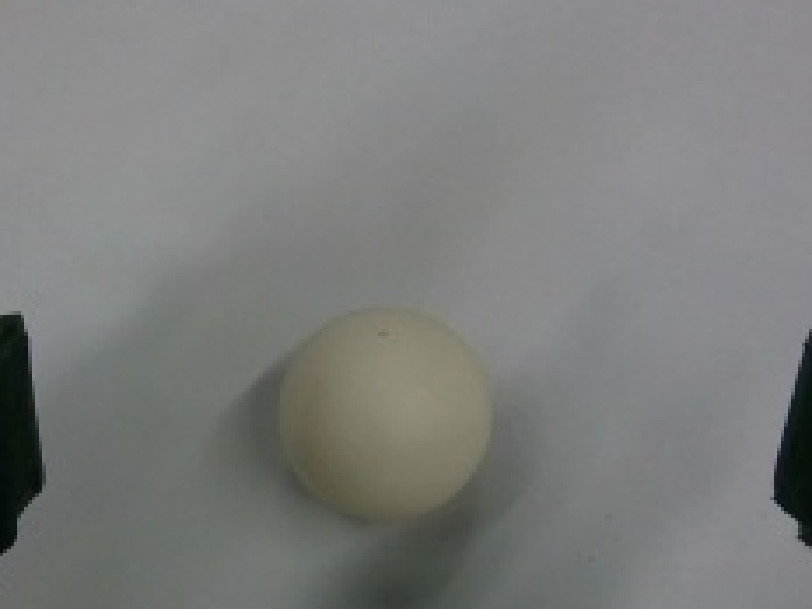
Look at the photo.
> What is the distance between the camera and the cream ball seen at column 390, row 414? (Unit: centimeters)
The camera is 12.8 centimeters from the cream ball seen at column 390, row 414.
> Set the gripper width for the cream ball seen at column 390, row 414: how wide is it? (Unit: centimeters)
roughly 3.8 centimeters
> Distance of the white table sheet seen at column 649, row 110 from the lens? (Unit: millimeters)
195 millimeters, roughly.
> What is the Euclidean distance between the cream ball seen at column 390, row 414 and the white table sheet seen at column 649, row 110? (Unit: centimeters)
Roughly 12.0 centimeters in a straight line.
